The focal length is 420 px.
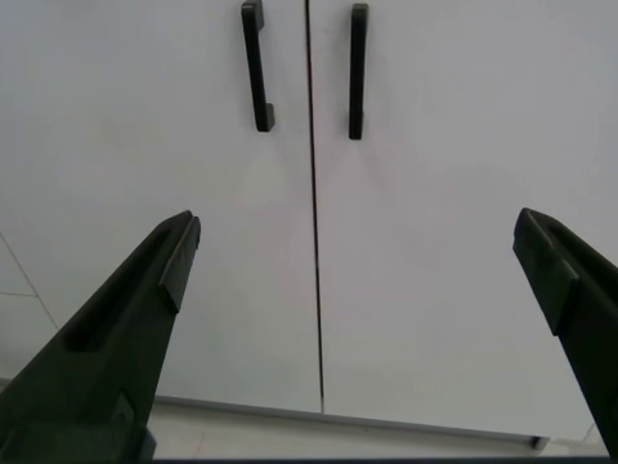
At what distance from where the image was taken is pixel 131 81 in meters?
0.38

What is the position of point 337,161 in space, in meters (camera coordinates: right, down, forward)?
(0.028, -0.066, 0.400)

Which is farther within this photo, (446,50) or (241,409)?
(241,409)

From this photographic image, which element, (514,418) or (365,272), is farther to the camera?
(514,418)

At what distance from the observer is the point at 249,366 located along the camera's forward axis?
633 mm

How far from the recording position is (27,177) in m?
0.47

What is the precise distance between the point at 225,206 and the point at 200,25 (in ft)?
0.59

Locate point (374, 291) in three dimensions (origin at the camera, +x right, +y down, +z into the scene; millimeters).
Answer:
(78, 73, 500)

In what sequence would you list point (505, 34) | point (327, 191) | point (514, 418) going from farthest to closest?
point (514, 418)
point (327, 191)
point (505, 34)

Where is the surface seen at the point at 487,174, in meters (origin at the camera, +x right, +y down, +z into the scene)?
(0.168, -0.054, 0.386)

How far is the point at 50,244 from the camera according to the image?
527 millimetres

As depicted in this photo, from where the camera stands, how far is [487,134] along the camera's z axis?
0.36m

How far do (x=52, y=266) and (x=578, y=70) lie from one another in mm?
617

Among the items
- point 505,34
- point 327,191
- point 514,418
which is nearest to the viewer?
point 505,34

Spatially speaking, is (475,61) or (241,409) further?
(241,409)

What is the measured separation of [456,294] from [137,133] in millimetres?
386

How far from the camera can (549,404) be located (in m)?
0.59

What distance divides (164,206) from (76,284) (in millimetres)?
205

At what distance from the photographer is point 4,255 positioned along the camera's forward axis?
0.56m

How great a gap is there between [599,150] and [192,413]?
0.72 m

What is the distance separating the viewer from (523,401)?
1.943 feet

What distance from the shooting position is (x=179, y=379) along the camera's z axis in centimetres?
67.9

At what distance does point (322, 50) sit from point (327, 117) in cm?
5.8
